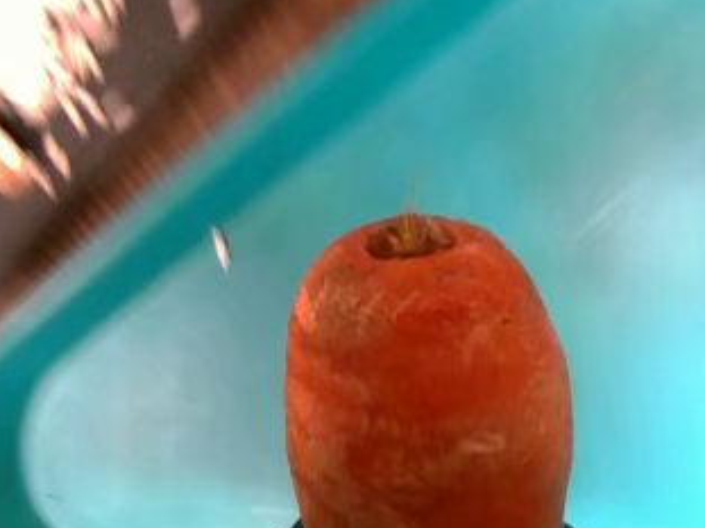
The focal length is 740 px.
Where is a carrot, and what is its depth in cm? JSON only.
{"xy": [429, 433], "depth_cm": 6.8}
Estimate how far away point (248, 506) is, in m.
0.183
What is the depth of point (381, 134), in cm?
16.1
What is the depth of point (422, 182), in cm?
16.3
